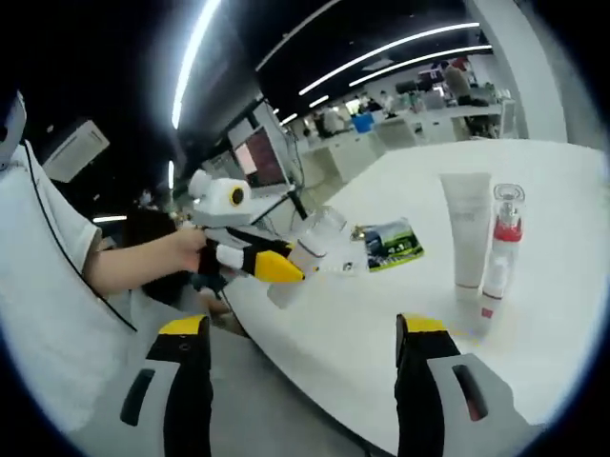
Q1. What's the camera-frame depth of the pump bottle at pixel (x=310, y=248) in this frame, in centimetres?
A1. Its depth is about 19.0 cm.

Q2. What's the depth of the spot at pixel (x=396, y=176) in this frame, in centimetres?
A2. Its depth is about 72.7 cm.

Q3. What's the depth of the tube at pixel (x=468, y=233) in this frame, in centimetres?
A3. Its depth is about 17.0 cm.

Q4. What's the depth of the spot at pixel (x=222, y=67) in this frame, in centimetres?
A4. Its depth is about 46.5 cm.

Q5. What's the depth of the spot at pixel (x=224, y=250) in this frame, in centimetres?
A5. Its depth is about 21.0 cm.

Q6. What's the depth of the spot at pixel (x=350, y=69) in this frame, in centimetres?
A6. Its depth is about 409.5 cm.

